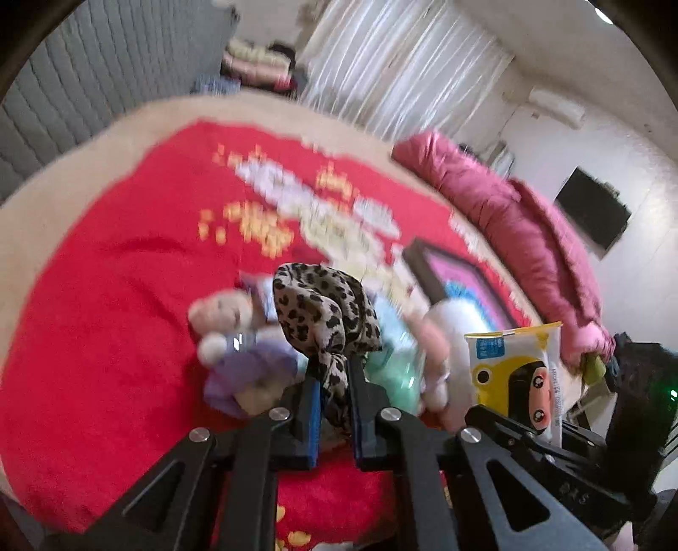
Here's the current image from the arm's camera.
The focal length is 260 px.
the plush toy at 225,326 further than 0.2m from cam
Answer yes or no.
no
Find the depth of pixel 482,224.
0.971m
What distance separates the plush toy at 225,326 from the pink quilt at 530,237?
1.008m
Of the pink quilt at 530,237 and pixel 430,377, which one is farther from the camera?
the pink quilt at 530,237
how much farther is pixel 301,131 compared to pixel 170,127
0.346m
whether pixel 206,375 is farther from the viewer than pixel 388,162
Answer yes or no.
no
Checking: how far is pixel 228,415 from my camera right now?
0.148m
